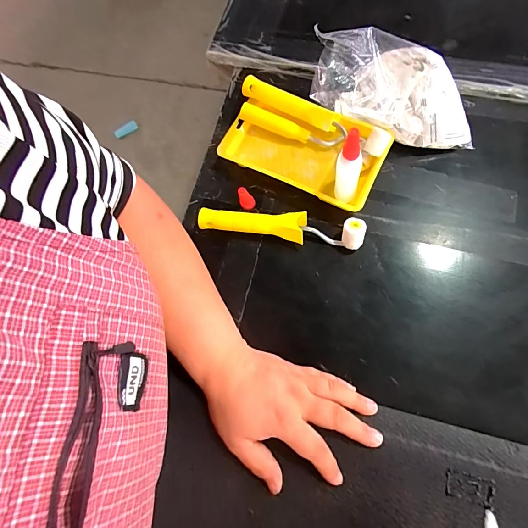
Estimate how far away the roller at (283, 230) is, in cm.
42.3
